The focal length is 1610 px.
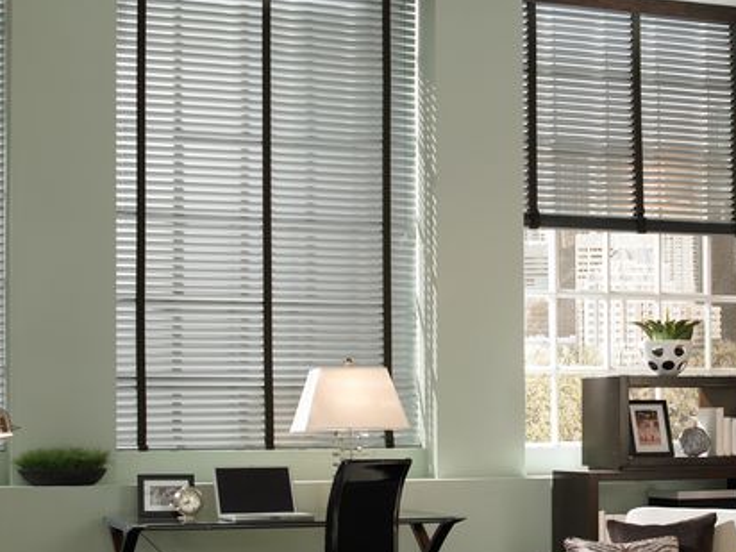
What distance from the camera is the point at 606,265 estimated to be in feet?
27.1

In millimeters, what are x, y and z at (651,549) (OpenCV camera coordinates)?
(1107, 1069, 6291)

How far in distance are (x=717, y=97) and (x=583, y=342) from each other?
1518mm

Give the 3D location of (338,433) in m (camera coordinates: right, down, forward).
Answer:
(-0.14, 0.73, 7.50)

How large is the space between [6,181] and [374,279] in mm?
1789

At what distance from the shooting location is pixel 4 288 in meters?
7.21

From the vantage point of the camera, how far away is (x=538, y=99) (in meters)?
8.16

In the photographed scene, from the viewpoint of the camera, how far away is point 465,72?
776cm

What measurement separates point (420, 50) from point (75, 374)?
2312 mm

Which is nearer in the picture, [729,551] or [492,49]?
[729,551]

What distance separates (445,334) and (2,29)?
246 cm

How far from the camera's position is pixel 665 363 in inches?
302

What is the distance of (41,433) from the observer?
23.1 feet

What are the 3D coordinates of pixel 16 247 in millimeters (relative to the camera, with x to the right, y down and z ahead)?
(-1518, -125, 7052)

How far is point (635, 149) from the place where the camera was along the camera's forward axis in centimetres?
830

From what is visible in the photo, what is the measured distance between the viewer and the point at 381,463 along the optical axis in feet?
20.7

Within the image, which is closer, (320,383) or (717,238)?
(320,383)

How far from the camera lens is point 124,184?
742cm

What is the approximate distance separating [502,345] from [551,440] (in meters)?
0.66

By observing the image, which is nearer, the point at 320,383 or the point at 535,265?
the point at 320,383

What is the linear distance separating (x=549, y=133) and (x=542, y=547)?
81.8 inches
